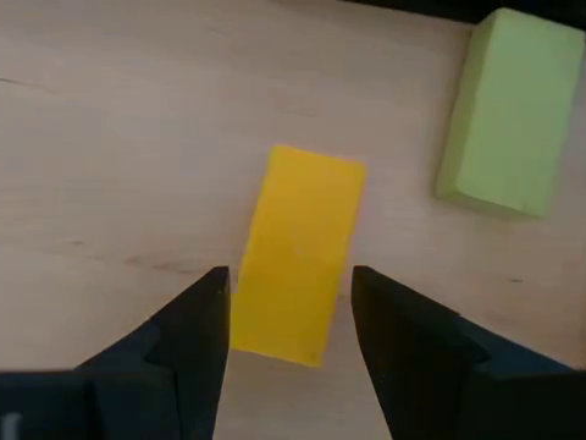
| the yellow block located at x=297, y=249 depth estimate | 0.120m |
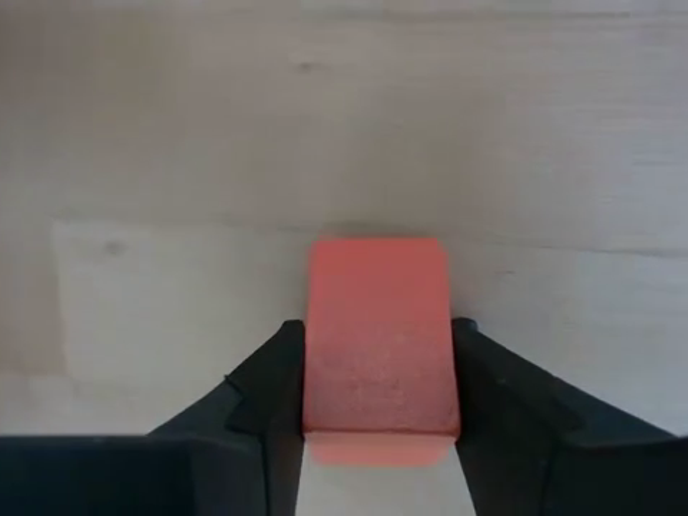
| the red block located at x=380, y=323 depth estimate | 0.091m |
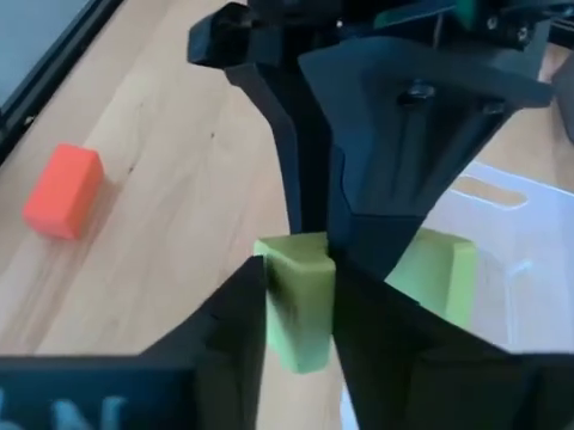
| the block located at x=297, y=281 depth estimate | 0.095m |
